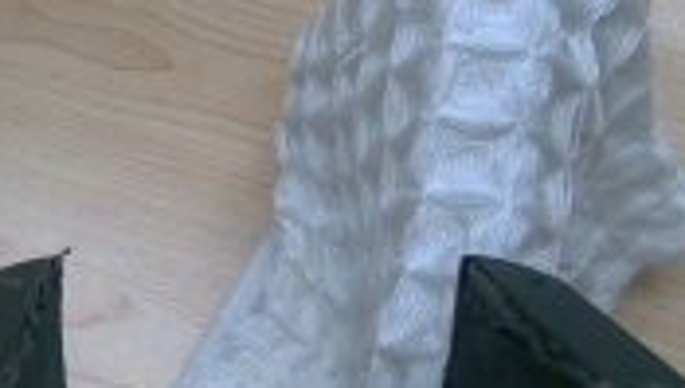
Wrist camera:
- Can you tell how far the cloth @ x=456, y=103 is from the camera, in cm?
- Maybe 10.2 cm.
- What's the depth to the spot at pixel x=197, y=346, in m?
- About 0.166 m.
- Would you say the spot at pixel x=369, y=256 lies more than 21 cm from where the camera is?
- No.
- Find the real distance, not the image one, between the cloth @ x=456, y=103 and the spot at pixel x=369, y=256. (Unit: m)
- Estimated: 0.025 m.
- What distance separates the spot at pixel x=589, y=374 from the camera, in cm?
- Around 7.2 cm.
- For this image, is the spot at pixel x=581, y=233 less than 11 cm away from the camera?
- No.
